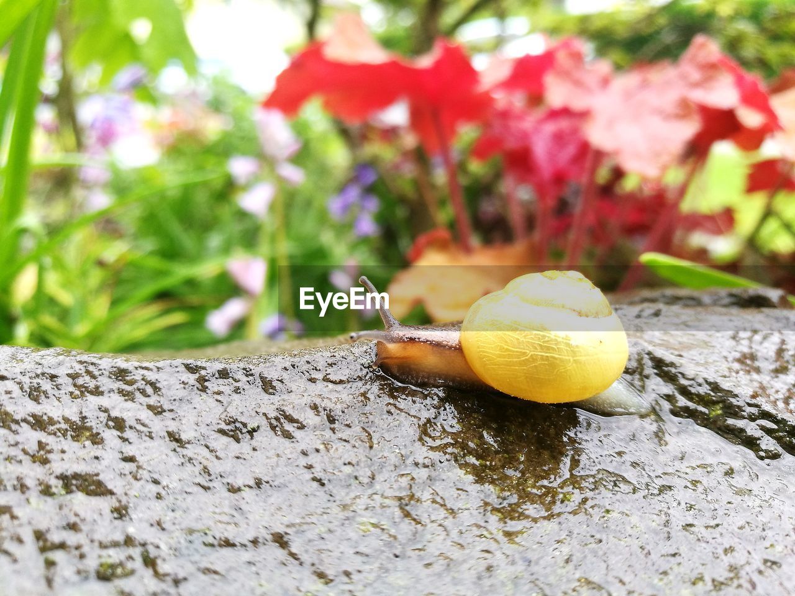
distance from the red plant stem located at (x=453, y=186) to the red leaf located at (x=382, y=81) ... 4.0 centimeters.
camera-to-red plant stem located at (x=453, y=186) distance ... 22.3 centimeters.
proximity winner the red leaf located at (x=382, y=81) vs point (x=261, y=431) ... Point (x=261, y=431).
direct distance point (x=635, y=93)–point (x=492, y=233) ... 14.4 centimeters.
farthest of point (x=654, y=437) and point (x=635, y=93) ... Point (x=635, y=93).
